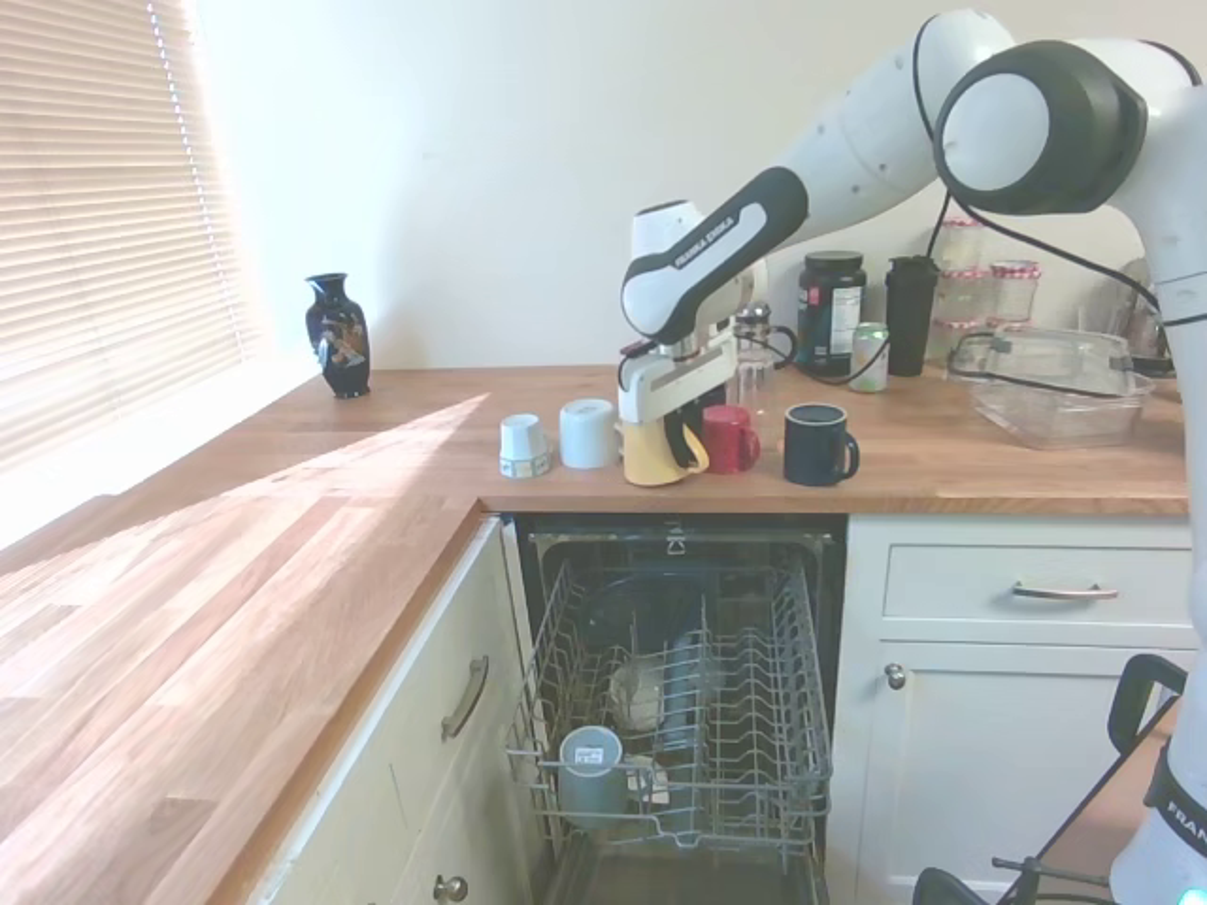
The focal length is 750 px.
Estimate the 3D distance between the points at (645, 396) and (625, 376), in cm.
3.9
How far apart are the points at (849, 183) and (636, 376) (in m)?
0.356
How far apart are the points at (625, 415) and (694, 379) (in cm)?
11.7
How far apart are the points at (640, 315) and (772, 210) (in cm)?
19.0
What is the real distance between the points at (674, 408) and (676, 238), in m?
0.226
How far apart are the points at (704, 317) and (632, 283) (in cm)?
8.7
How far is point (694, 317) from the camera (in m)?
0.798
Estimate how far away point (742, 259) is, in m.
0.705
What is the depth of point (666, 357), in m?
0.949
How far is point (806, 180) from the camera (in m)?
0.652
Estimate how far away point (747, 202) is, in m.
0.679
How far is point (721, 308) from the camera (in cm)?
82.4
